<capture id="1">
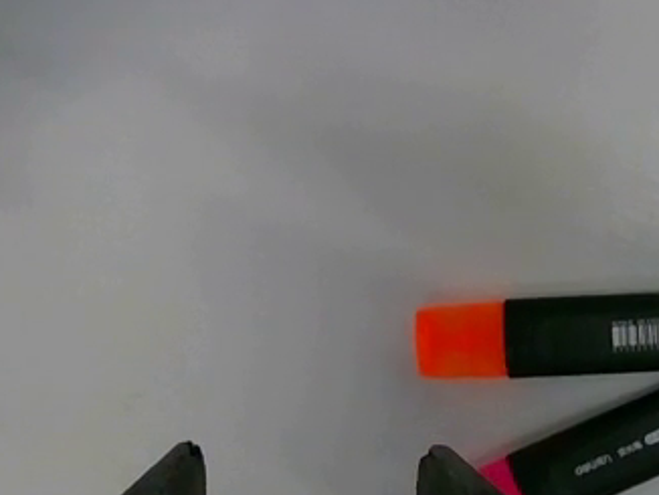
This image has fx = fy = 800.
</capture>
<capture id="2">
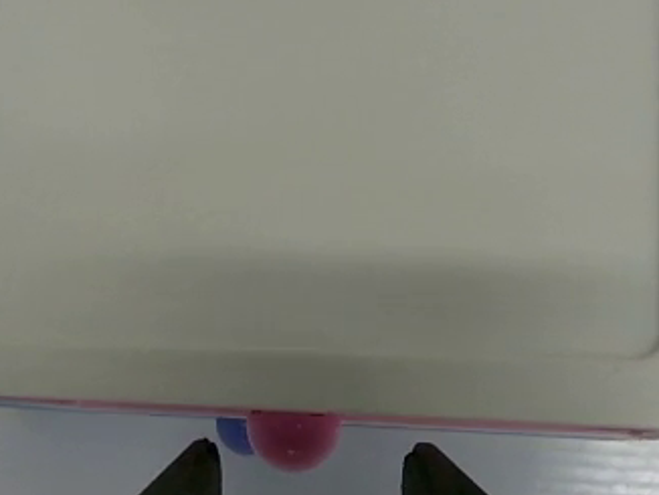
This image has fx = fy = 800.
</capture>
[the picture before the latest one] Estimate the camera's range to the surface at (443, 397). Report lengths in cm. Close to 29.1cm.
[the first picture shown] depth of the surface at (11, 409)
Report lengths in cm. Close to 37.8cm.
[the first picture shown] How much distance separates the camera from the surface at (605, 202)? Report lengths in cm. Roughly 27.1cm from the viewpoint.
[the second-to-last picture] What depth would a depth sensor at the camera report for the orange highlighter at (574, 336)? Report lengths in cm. Maybe 26.0cm.
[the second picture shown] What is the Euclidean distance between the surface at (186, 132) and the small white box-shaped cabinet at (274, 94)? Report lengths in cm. Estimated: 1.6cm.
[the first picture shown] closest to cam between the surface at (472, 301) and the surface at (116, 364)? The surface at (472, 301) is in front.
